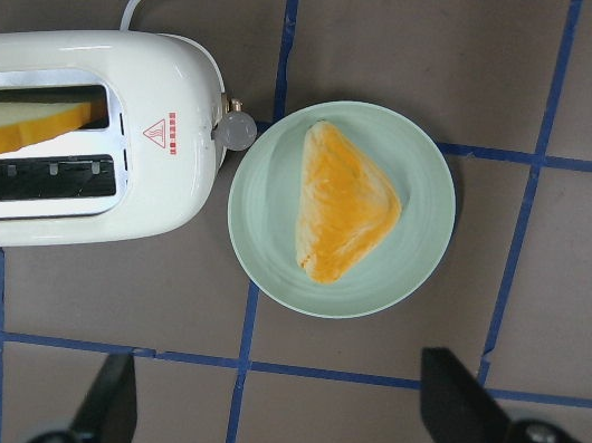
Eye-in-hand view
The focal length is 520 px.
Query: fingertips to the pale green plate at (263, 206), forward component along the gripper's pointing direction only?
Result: around 31.0 cm
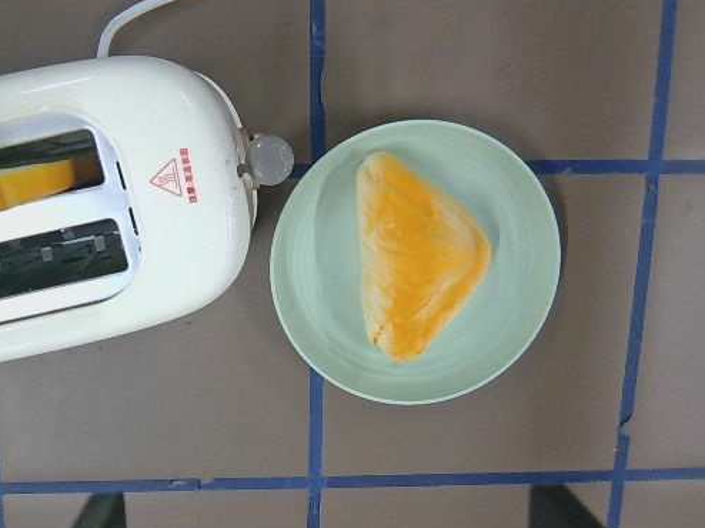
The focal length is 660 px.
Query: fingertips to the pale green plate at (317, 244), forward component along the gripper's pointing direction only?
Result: around 30.5 cm
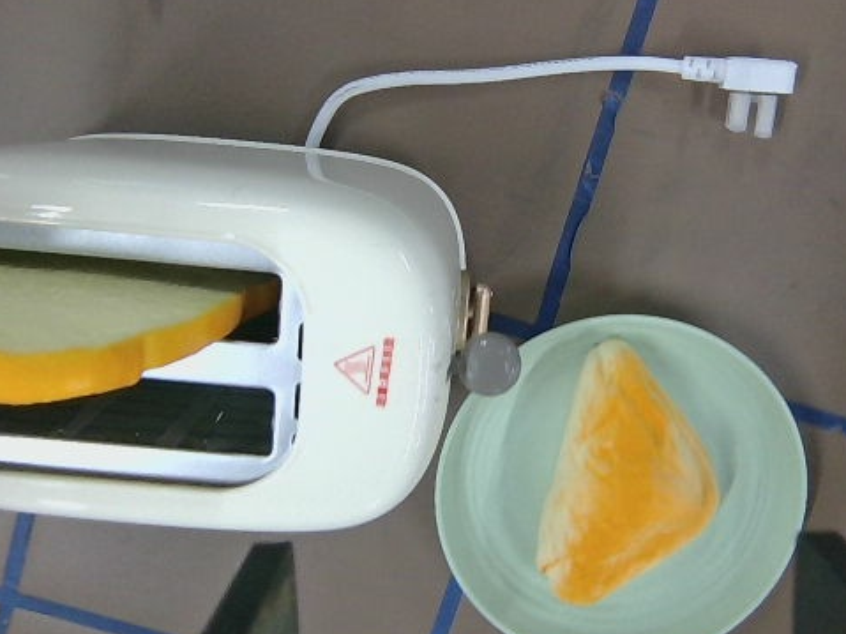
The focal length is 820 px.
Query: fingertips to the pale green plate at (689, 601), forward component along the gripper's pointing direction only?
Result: around 28.5 cm
